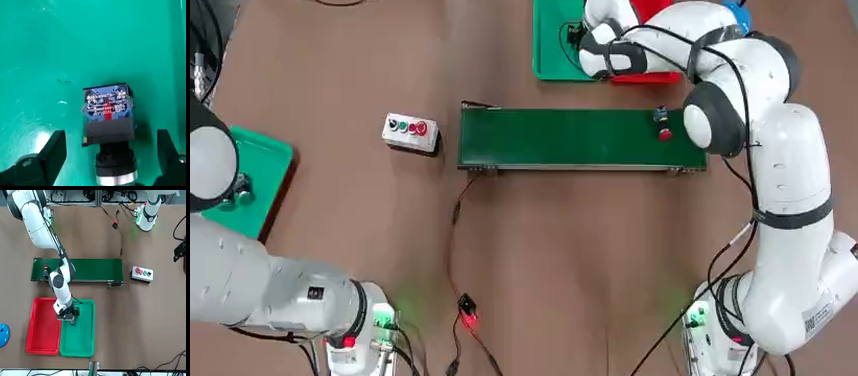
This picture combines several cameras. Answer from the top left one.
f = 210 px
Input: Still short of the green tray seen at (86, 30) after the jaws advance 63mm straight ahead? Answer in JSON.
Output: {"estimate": false}
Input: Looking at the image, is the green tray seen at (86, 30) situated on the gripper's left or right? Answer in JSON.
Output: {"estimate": "left"}
